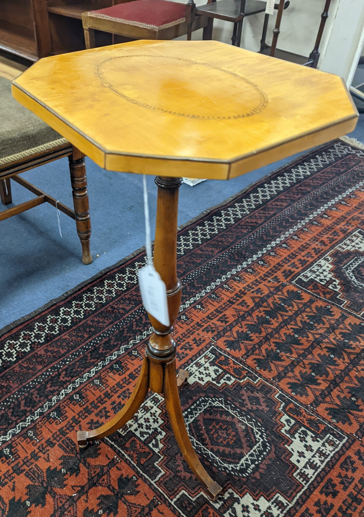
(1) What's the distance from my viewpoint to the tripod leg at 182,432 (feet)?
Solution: 3.9 feet
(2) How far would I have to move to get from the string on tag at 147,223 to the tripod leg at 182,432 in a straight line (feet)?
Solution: 1.5 feet
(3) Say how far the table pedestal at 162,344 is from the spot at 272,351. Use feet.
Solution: 1.5 feet
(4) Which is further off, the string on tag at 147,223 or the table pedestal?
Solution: the table pedestal
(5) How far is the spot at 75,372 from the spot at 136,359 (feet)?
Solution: 0.5 feet
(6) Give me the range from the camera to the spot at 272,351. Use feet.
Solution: 4.9 feet
